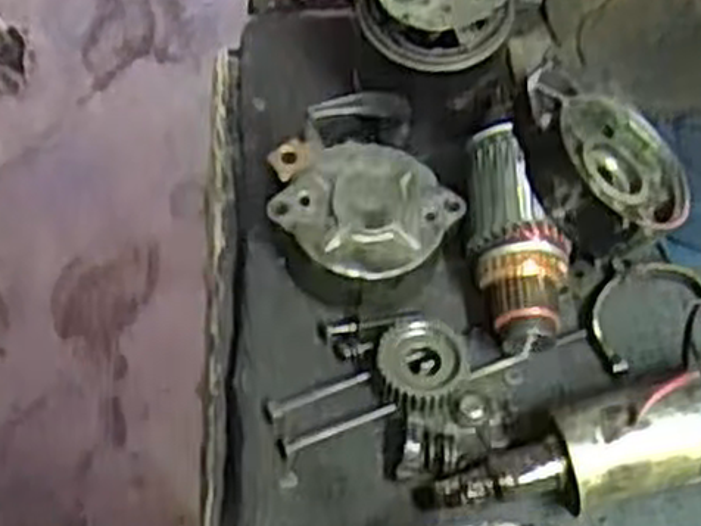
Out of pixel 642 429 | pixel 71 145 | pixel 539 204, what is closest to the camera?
pixel 642 429

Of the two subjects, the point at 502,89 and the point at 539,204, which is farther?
the point at 502,89

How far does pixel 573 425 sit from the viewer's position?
0.499 metres

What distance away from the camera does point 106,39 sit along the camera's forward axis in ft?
5.719

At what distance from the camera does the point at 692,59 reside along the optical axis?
25.29 inches

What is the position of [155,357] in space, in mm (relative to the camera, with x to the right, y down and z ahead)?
(-255, 122, 1465)

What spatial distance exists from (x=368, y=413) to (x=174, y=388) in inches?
37.04

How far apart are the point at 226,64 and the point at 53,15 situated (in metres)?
1.194

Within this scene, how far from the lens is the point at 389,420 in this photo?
1.772ft

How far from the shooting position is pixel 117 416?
1.442m

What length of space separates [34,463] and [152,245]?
0.328 m

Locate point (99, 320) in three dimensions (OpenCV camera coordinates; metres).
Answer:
(-0.332, 0.076, 1.483)

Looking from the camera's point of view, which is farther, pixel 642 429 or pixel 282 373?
pixel 282 373

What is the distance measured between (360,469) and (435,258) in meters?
0.116

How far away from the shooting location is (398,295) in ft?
1.894

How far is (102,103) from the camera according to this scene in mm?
1681

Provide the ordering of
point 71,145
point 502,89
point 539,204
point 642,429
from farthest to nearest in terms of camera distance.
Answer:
point 71,145 → point 502,89 → point 539,204 → point 642,429

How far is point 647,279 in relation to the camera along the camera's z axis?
1.909ft

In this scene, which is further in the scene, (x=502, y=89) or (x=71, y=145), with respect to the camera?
(x=71, y=145)

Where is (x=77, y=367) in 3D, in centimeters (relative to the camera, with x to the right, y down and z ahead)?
(-35.9, 13.7, 147.3)

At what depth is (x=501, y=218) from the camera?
551 mm

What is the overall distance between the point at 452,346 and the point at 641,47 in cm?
23.1

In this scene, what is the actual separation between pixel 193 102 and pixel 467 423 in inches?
48.08
